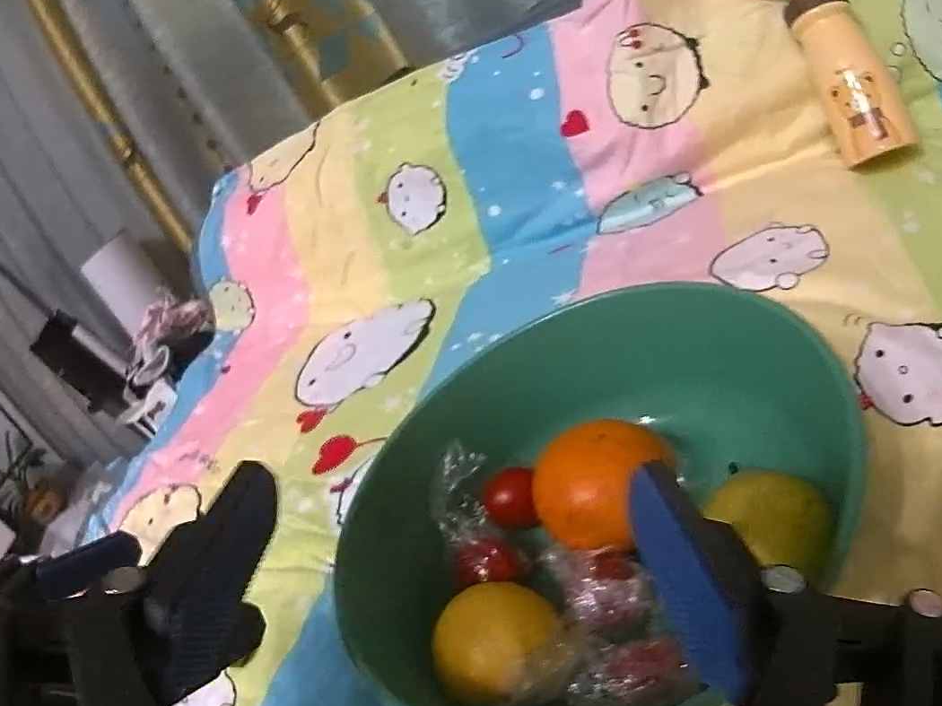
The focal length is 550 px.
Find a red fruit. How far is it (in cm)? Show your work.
Position in the image: (506, 497)
Opposite edges: (504, 468), (512, 529)
Apparent span = sqrt((512 - 504)**2 + (529 - 468)**2) = 62 px
Physical span ~ 3.1 cm
Distance = focal length * physical span / apparent span = 550 * 3.1 / 62 = 27.5 cm
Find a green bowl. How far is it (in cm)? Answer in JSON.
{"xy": [726, 371], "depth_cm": 22.3}
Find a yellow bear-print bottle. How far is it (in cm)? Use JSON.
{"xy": [860, 96], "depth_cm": 29.6}
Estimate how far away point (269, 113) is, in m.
1.056
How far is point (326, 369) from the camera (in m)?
0.549
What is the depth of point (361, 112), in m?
0.608
